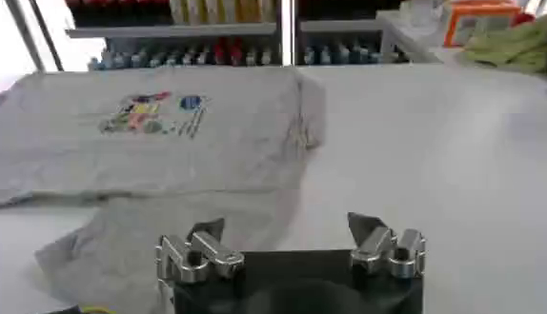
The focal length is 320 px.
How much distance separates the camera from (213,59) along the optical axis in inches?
56.81

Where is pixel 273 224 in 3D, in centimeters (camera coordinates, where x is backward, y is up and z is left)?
(-30.7, -6.5, 0.0)

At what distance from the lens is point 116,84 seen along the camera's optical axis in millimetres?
620

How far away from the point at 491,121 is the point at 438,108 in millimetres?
74

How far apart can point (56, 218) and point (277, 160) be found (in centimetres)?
24.4

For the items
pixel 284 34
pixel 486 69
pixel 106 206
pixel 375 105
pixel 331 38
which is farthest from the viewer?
pixel 331 38

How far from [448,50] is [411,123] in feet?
1.364

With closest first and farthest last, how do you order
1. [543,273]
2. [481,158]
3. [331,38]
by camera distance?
[543,273] → [481,158] → [331,38]

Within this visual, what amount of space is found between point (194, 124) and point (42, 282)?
270 millimetres

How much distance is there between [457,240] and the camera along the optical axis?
281mm

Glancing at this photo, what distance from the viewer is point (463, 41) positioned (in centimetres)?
75.3

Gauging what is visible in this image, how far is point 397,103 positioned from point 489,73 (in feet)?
0.853

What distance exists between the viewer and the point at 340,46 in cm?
141.9

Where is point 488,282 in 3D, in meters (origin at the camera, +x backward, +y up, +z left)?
(-0.246, -0.100, -0.172)

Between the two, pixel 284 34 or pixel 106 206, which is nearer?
pixel 106 206

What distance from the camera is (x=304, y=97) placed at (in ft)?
1.777

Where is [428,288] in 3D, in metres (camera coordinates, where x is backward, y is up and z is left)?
(-0.244, -0.104, -0.122)

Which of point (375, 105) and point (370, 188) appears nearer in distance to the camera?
point (370, 188)

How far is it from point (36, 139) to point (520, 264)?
1.944ft

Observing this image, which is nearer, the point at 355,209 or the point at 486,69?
the point at 355,209

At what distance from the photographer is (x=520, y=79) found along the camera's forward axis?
583mm

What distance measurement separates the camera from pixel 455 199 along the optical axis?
326mm

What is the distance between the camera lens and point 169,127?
47.0cm
